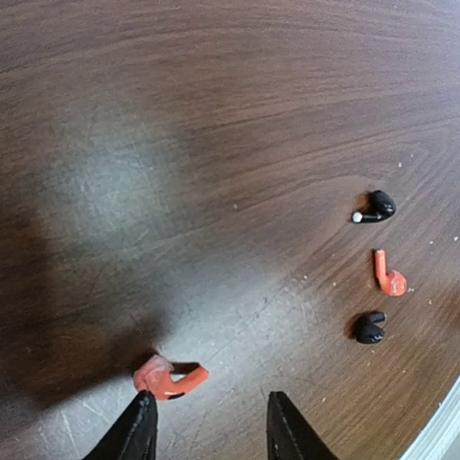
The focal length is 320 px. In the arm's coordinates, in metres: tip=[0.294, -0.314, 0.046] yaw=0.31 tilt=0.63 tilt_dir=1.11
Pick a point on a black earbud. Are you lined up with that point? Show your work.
Black earbud: pixel (382, 205)
Spot straight below the gripper: (173, 370)
Gap right in the image: about 0.122 m
Gap up in the image: about 0.074 m
Image right, in the arm's axes = (cos(yaw), sin(yaw)) = (cos(0.31), sin(0.31)) = (0.952, 0.305)
Image up, in the arm's axes = (-sin(yaw), cos(yaw)) = (-0.305, 0.952)
Move = gap right * image right + gap up * image up = 0.122 * (0.952, 0.305) + 0.074 * (-0.305, 0.952) = (0.094, 0.108) m
Target = tip + move = (0.294, -0.314) + (0.094, 0.108) = (0.388, -0.206) m
Length of the move = sqrt(0.094^2 + 0.108^2) = 0.143 m
Lined up (within 0.02 m)? 0.143 >= 0.02, so no
